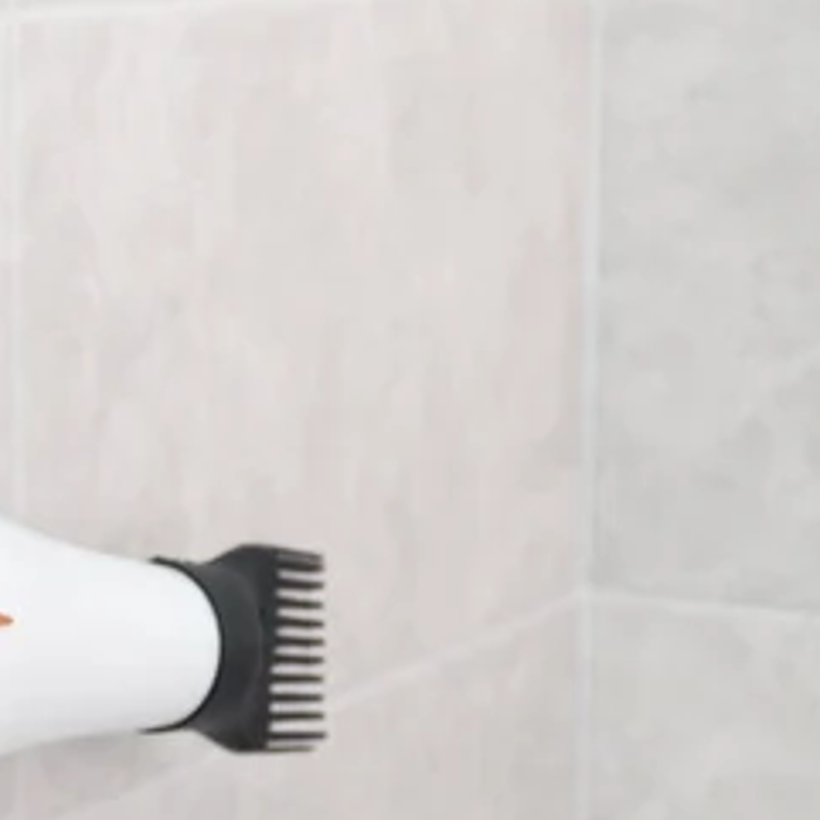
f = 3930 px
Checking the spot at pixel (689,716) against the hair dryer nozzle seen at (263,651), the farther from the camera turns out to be the spot at pixel (689,716).
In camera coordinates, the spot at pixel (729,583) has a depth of 5.3 feet.
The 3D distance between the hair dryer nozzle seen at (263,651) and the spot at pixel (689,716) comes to 1.5 feet.
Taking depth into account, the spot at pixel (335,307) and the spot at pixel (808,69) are 0.8 feet apart.
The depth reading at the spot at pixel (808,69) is 5.1 feet.
